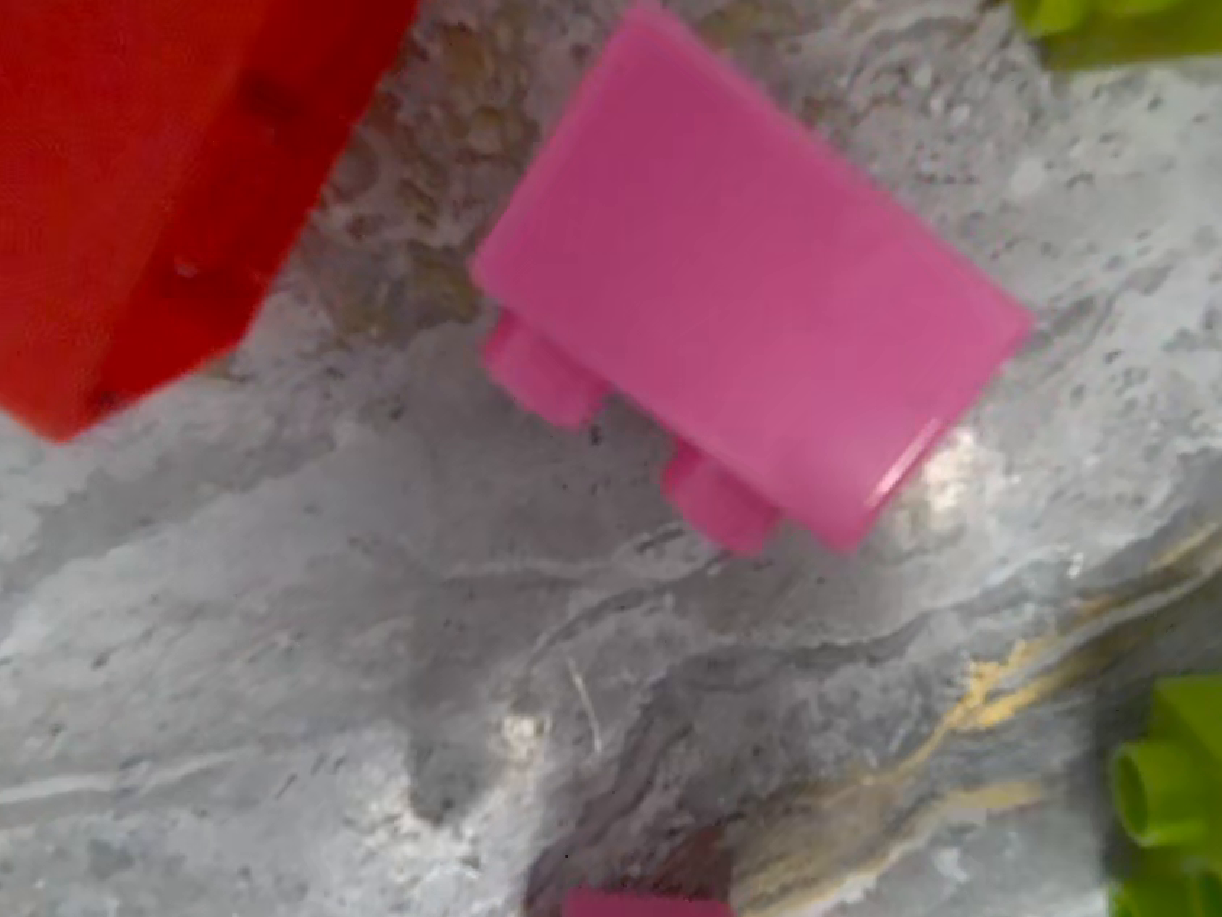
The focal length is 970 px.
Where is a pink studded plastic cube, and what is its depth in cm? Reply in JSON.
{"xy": [705, 275], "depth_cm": 6.2}
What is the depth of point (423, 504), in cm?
10.0
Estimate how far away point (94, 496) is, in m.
0.100
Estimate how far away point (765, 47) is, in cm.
8.7
